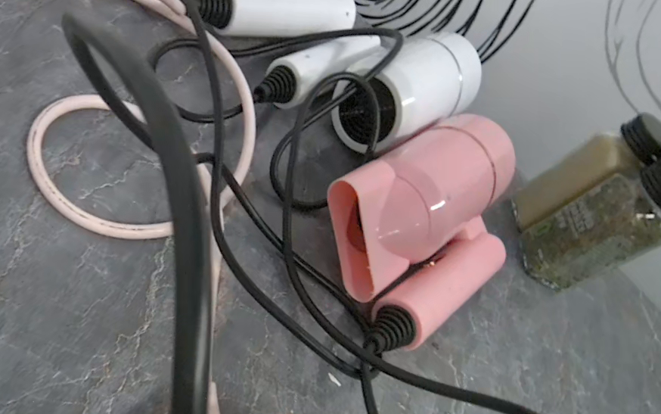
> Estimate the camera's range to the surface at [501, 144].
391mm from the camera.
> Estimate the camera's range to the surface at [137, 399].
209mm from the camera.
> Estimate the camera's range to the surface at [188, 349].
67mm from the camera.
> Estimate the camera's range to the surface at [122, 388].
208mm from the camera.
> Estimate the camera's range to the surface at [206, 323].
69mm from the camera.
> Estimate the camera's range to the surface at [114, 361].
212mm from the camera.
